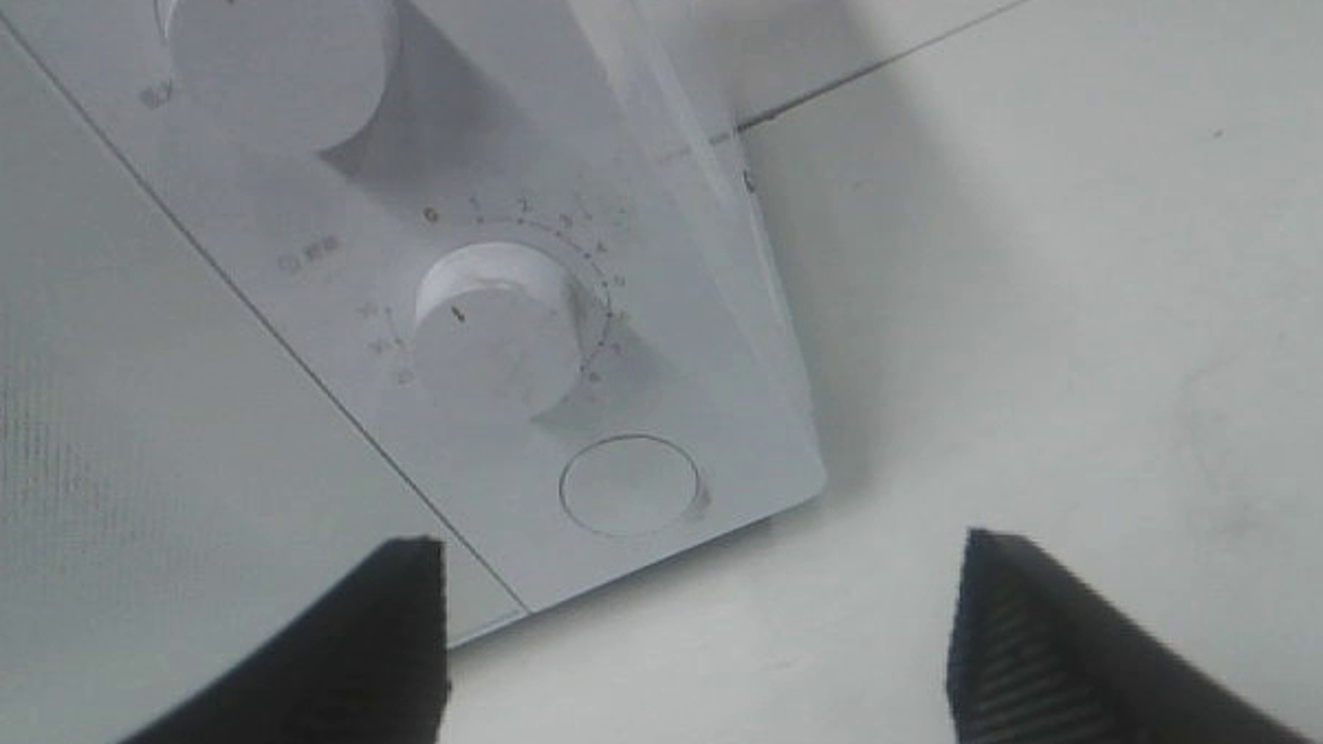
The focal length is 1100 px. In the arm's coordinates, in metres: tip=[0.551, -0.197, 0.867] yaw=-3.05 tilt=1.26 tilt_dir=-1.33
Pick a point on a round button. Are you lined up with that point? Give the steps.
Round button: at (637, 487)
Where the gripper would land, going straight down: below the picture
Gap right in the picture: about -0.058 m
Gap up in the picture: about 0.117 m
Picture right, in the arm's axes = (cos(yaw), sin(yaw)) = (cos(-3.05), sin(-3.05)) = (-0.996, -0.091)
Picture up, in the arm's axes = (-sin(yaw), cos(yaw)) = (0.091, -0.996)
Move = gap right * picture right + gap up * picture up = -0.058 * (-0.996, -0.091) + 0.117 * (0.091, -0.996) = (0.068, -0.111) m
Goal = tip + move = (0.551, -0.197) + (0.068, -0.111) = (0.619, -0.308) m
Distance to move = sqrt(0.068^2 + (-0.111)^2) = 0.130 m
Lined up (within 0.02 m)? 0.130 >= 0.02, so no
